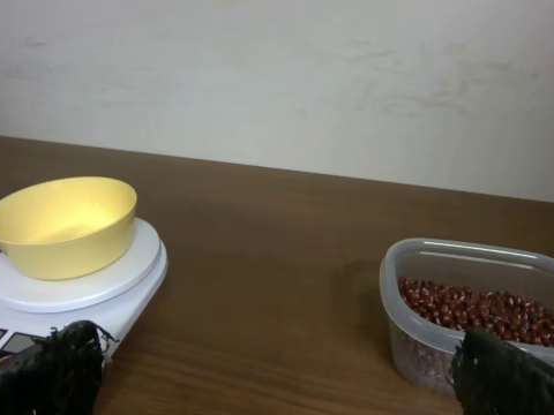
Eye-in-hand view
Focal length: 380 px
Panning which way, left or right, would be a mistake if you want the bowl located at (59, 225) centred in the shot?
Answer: right
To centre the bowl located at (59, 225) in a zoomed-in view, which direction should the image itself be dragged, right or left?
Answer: right
